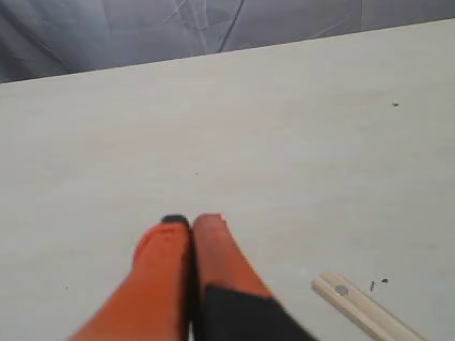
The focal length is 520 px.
- By how much should the gripper move forward to bring its tips level with the holed stick @ x=398, y=331? (Unit: centimeters)
= 14.1
- The holed stick @ x=398, y=331 sideways from the fingers: how far? (Unit: centimeters) Count left as positive.
= -12.0
- How far above or below the gripper's pointing line is the holed stick @ x=398, y=331 in the wrist camera image? (Unit: centimeters) Positive means down.
= +15.4
